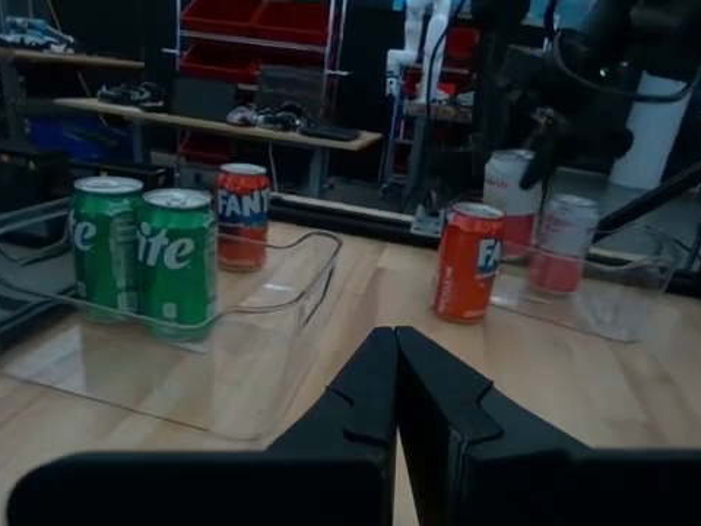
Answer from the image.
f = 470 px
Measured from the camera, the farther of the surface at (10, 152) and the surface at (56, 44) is the surface at (56, 44).
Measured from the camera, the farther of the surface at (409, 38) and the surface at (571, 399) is the surface at (409, 38).
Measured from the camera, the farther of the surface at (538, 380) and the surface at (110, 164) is the surface at (110, 164).
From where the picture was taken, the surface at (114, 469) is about 0.04 m away.
